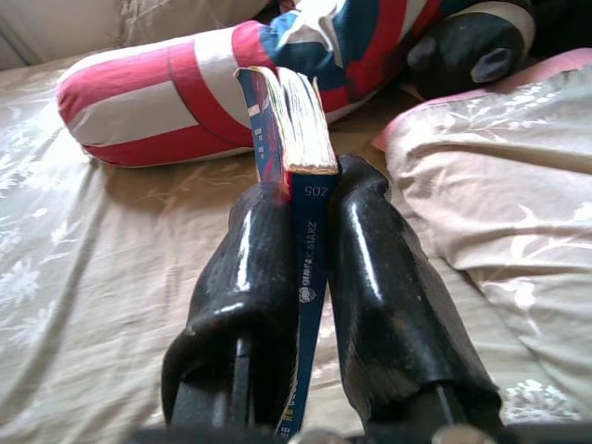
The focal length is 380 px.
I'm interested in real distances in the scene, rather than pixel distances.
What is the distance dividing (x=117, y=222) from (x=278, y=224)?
2.068 ft

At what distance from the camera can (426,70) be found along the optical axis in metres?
0.58

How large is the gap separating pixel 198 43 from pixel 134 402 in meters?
0.52

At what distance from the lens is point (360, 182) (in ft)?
0.26

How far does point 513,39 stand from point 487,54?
0.06m

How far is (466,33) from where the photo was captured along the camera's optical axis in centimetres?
55.5

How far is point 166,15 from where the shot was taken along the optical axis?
1.02 metres

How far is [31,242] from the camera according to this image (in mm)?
620

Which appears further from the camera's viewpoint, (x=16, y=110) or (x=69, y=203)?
(x=16, y=110)

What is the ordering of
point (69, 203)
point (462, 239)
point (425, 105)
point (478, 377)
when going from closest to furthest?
1. point (478, 377)
2. point (462, 239)
3. point (425, 105)
4. point (69, 203)

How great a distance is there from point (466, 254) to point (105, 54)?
66.1 cm

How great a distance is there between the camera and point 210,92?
581 mm

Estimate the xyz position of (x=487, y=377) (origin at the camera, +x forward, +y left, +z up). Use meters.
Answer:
(0.067, -0.036, -0.029)

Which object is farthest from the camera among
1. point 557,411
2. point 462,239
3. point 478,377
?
point 462,239

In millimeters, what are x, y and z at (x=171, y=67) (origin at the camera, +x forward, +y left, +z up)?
(585, 190, 237)

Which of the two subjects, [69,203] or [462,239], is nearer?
[462,239]

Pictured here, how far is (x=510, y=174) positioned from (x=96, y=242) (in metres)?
0.60

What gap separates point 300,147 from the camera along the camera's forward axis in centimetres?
8.6

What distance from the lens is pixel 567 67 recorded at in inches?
20.69

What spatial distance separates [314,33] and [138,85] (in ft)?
0.96

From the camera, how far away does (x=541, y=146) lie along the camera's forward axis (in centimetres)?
42.5

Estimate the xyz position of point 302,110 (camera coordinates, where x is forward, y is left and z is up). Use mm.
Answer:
(99, -3, 29)

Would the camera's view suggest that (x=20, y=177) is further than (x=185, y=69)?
Yes
